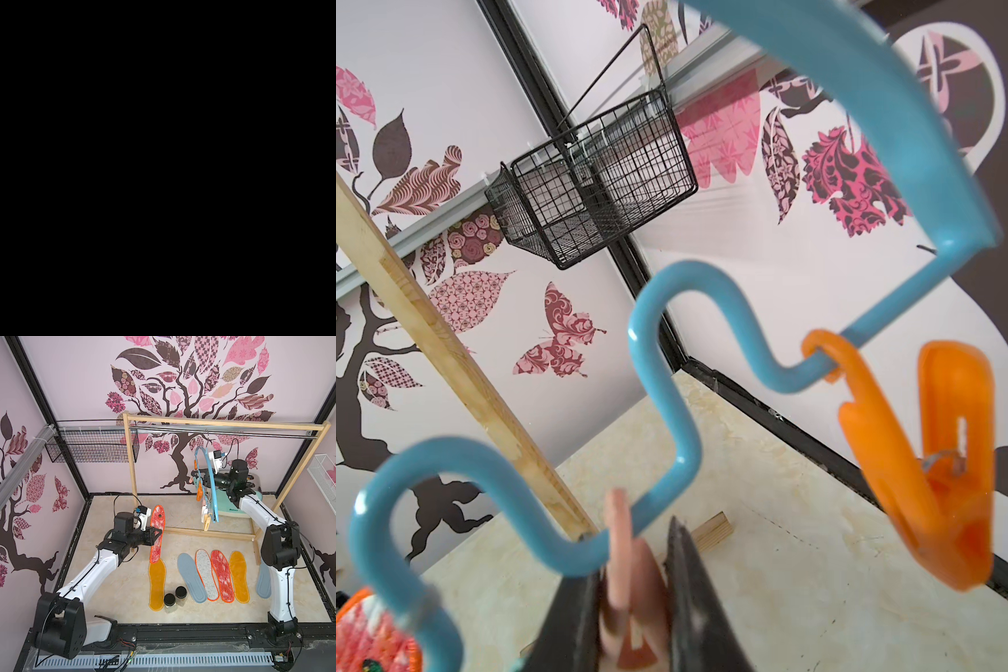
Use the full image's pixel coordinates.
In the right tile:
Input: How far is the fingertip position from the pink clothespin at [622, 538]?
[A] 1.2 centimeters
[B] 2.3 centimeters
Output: B
